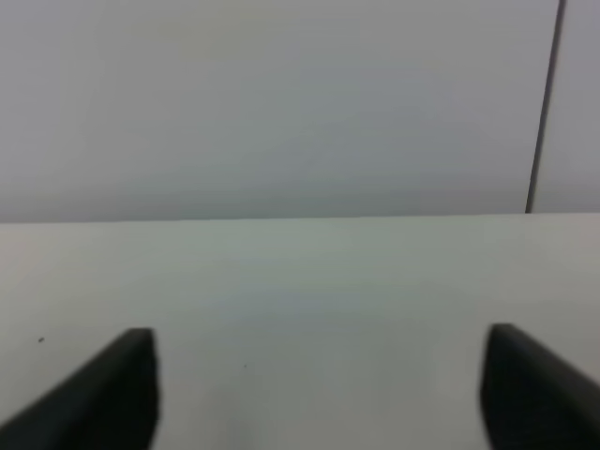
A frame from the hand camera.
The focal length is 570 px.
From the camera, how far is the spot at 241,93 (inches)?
19.1 inches
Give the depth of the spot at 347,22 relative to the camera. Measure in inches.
17.7 inches
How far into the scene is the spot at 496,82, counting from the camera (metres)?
0.466 metres
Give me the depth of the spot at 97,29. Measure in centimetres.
46.8 centimetres
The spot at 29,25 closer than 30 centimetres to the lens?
no
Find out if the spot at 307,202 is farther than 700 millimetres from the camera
no
